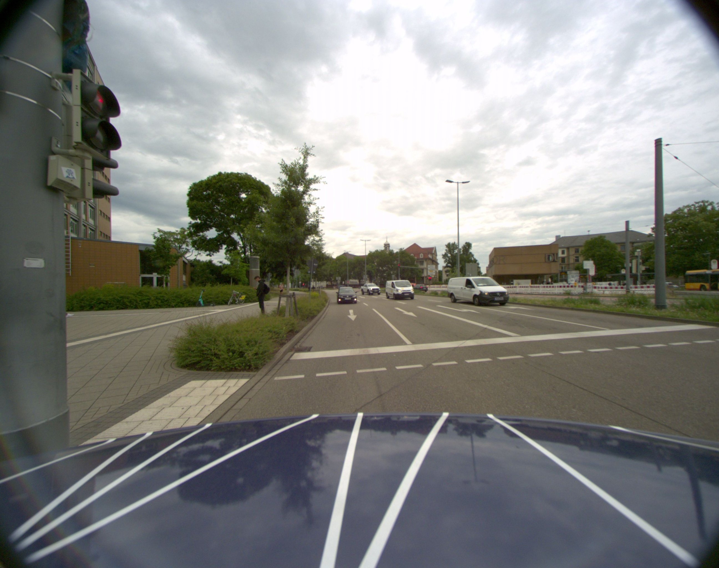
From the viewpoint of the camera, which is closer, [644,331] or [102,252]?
[644,331]

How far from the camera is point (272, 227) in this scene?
10855 millimetres

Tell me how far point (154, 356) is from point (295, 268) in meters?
41.8

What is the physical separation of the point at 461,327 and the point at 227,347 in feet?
24.0

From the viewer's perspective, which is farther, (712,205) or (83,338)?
(712,205)

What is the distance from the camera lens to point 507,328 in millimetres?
8340

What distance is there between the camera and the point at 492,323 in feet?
31.2

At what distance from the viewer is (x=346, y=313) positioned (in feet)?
49.0

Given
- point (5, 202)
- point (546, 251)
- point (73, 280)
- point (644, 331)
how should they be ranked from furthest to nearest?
point (546, 251) > point (73, 280) > point (644, 331) > point (5, 202)

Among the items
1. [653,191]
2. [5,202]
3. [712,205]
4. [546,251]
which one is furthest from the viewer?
[712,205]

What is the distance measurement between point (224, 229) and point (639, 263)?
5308 cm

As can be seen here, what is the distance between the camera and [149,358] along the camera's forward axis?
223 inches

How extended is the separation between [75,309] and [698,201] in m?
112

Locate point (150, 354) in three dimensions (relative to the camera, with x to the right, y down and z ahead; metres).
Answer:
(-4.89, 1.57, 5.86)

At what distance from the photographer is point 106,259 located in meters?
20.3

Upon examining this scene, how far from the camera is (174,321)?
10.8 meters

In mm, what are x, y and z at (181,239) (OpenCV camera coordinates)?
(-43224, -11418, 60814)

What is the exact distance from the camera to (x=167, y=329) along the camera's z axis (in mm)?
8954

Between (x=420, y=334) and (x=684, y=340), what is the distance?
629 cm

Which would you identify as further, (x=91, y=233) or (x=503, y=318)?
(x=91, y=233)

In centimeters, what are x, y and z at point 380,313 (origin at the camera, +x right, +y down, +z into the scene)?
(105, 146, 1377)

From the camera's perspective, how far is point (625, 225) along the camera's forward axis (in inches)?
946

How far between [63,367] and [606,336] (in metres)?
12.6
